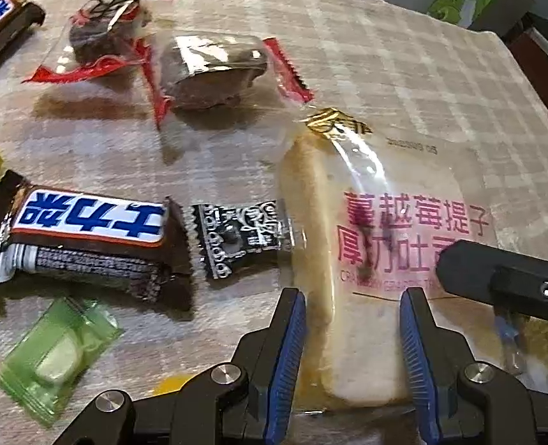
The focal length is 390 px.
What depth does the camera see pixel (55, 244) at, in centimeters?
11.3 centimeters.
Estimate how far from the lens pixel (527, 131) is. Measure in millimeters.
289 millimeters.
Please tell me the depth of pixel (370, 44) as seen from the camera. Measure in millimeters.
259 millimeters.
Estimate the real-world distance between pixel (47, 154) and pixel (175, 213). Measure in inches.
2.5 inches.
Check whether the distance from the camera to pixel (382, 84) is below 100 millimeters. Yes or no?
No.
